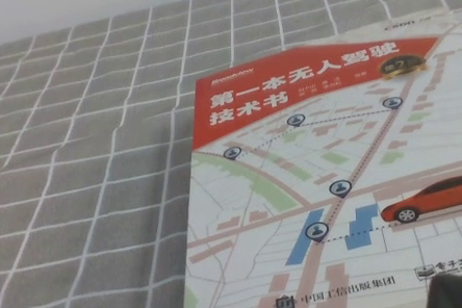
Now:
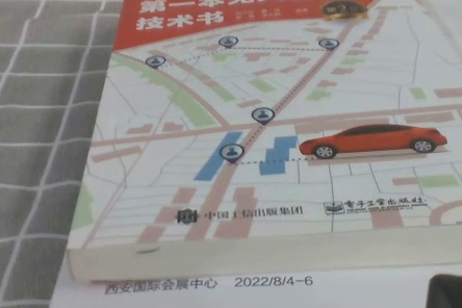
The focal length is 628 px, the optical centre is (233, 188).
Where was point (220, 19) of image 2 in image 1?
[284, 99]
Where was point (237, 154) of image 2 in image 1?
[322, 232]
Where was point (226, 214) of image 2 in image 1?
[321, 296]
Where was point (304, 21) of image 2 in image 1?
[364, 84]
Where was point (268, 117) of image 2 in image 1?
[346, 189]
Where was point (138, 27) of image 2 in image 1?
[212, 122]
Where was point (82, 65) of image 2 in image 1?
[168, 161]
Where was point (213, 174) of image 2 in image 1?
[303, 256]
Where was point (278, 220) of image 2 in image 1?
[372, 293]
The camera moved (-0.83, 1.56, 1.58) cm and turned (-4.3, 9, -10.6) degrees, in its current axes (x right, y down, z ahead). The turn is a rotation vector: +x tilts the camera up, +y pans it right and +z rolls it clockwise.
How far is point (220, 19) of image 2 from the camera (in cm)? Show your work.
Match in image 1: (284, 99)
Lens distortion: small
Without the rotation = (284, 99) rotated by (4.3, -9, 10.6) degrees = (206, 53)
Shift in y = 53 - 19 = 34 px
Pixels from centre = 53 - 188 = -135 px
Depth = (focal length × move down - pixels from centre × move ahead) / shift = (628 × 1.56 - (-135) × 1.58) / 34 = (979.68 - (-213.3)) / 34 = 1192.98 / 34 = 35.1 cm
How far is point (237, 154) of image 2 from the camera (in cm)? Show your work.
Match in image 1: (322, 232)
Lens distortion: small
Without the rotation = (322, 232) rotated by (4.3, -9, 10.6) degrees = (218, 191)
Shift in y = 191 - 154 = 37 px
Pixels from centre = 191 - 188 = 3 px
Depth = (focal length × move down - pixels from centre × move ahead) / shift = (628 × 1.56 - 3 × 1.58) / 37 = (979.68 - 4.74) / 37 = 974.94 / 37 = 26.3 cm
